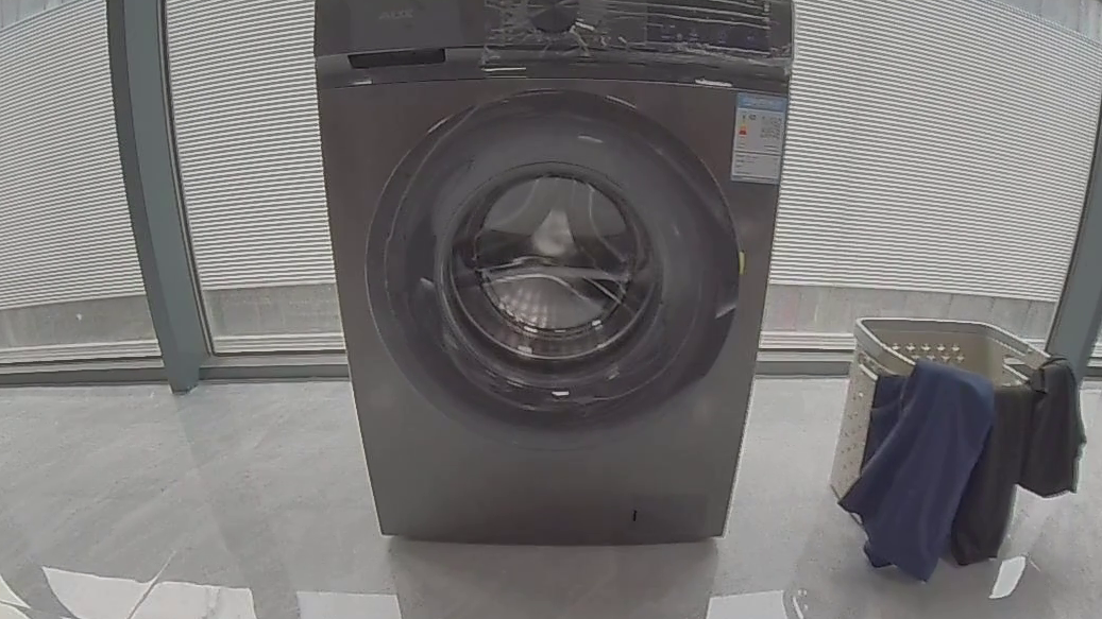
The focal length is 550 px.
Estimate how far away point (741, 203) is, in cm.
66.5
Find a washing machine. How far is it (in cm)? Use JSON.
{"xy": [551, 165], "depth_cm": 64.5}
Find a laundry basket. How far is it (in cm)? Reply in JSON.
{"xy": [877, 357], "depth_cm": 86.0}
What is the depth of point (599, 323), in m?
0.750
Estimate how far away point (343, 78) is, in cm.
58.4
